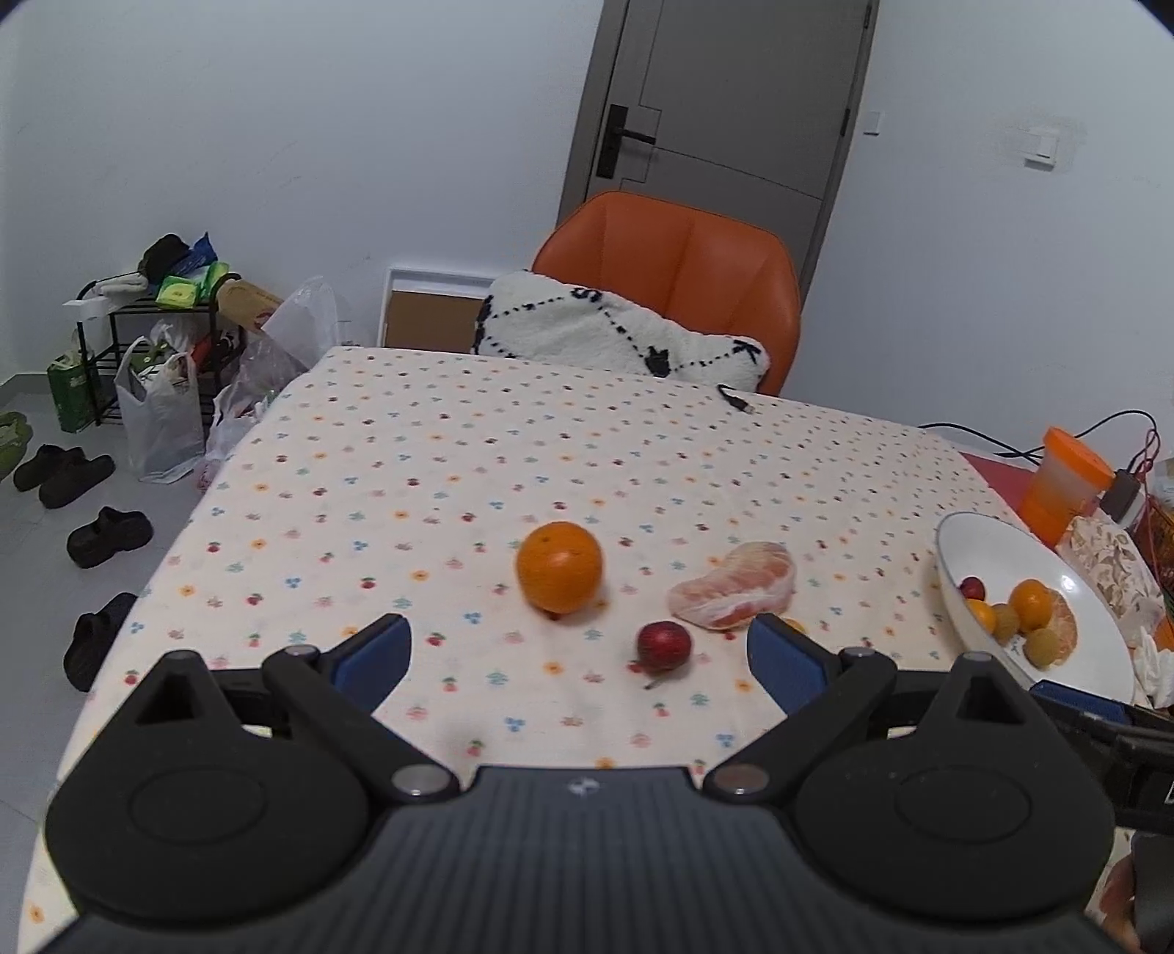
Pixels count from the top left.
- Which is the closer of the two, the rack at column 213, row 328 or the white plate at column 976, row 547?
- The white plate is nearer the lens.
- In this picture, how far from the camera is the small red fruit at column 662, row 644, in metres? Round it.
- About 0.22 metres.
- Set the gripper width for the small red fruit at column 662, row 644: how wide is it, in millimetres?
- 24 millimetres or so.
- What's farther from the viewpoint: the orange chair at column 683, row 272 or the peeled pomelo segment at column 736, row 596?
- The orange chair, by depth.
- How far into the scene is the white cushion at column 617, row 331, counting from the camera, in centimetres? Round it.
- Estimated at 82 centimetres.
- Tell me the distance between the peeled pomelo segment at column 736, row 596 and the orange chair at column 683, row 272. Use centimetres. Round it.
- Around 79 centimetres, point to point.
